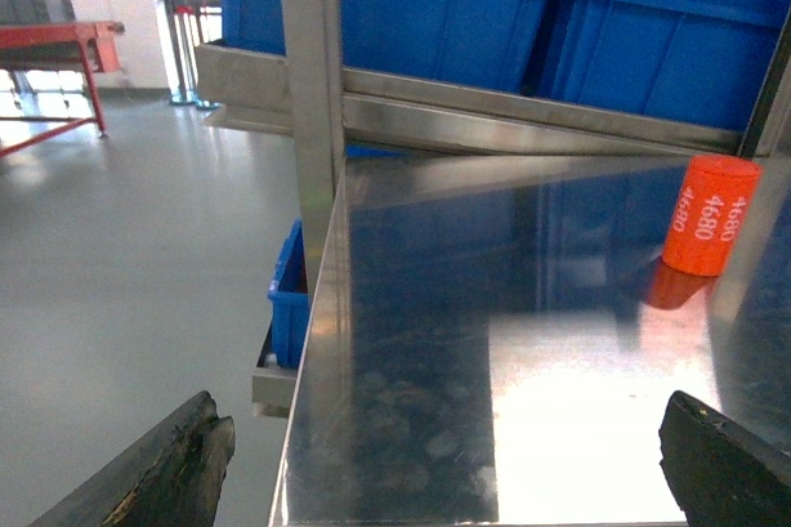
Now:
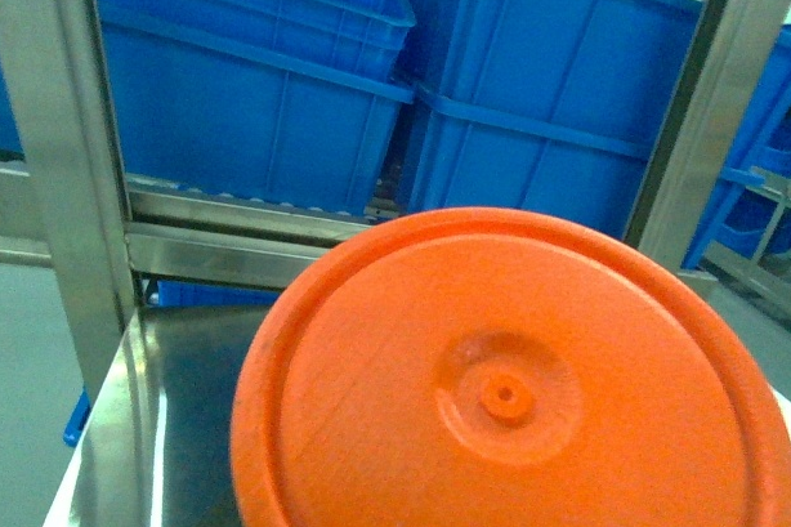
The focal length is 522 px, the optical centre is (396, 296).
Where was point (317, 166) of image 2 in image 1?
[476, 57]
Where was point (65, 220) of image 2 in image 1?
[306, 81]
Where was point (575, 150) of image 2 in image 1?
[709, 22]
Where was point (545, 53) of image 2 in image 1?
out of view
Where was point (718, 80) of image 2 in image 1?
out of view
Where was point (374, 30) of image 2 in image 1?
out of view
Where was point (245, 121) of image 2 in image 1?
[421, 20]
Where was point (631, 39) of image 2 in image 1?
out of view
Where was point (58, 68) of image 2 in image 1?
out of view
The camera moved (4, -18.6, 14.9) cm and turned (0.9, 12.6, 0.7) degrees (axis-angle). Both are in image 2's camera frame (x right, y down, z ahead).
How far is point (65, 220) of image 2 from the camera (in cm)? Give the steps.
Match in image 1: (306, 81)
Lens distortion: small
Without the rotation = (306, 81) rotated by (-0.9, -12.6, -0.7) degrees = (179, 79)
Disparity in y = 79 - 220 = -141 px
Pixels from centre = 79 - 296 = -217 px
Depth = (focal length × move down - pixels from centre × move ahead) / disparity = (522 × (-18.6) - (-217) × 14.9) / (-141) = (-9709.2 - (-3233.3)) / (-141) = -6475.9 / (-141) = 45.9 cm
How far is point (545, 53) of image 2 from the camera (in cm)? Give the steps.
Match in image 1: out of view, so can't triangulate
Estimated depth ≈ 56.9 cm
